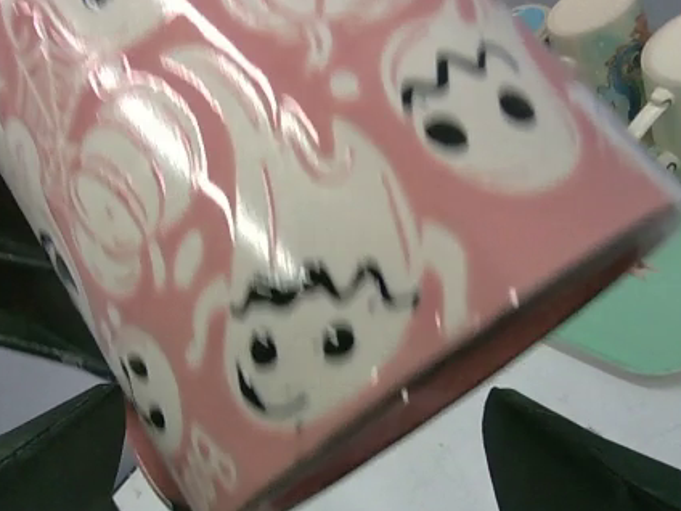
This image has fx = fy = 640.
the green tray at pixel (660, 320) sideways correction: 275 mm right.
forward distance from the jaw tips along the tool axis to the green tray: 240 mm.
